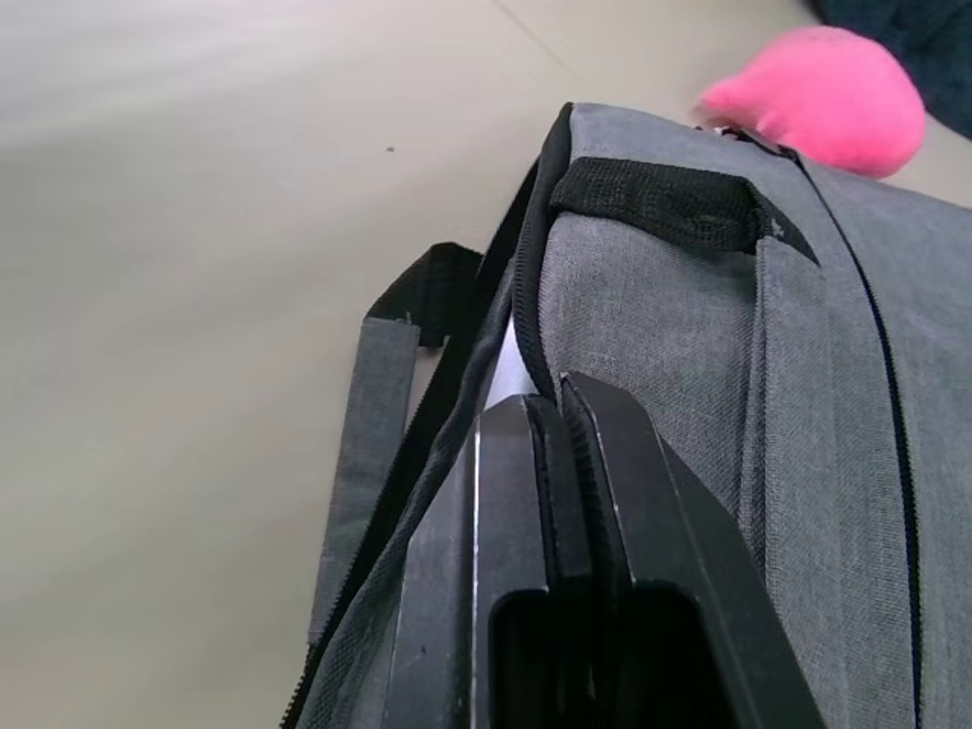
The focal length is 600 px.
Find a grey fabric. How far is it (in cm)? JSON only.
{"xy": [383, 372], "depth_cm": 18.7}
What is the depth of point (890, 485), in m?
0.12
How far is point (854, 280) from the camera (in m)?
0.17
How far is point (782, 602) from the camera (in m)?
0.09
